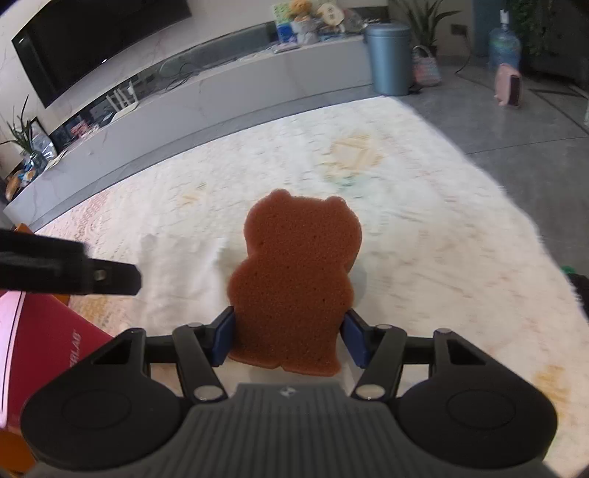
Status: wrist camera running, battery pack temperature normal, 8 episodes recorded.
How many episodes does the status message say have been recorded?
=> 8 episodes
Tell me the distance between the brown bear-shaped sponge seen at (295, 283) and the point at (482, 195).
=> Roughly 9.9 in
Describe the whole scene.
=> A brown bear-shaped object stands upright between the two black fingers of a gripper, above a pale patterned rug or mat. A pink box is at the left edge. In the background there is a grey floor, a long white ledge with toys on it, a dark screen on the wall, a blue-grey bin and some plants.
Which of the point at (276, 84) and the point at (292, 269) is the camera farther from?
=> The point at (276, 84)
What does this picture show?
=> It shows a black gripper around a brown bear-shaped object in a room with a pale rug or mat on a grey floor.
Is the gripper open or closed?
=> The gripper is partly open, with its fingers on either side of the brown bear-shaped object.
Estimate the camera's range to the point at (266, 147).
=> Roughly 14.9 in
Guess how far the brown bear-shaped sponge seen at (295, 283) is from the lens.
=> Roughly 4.7 in
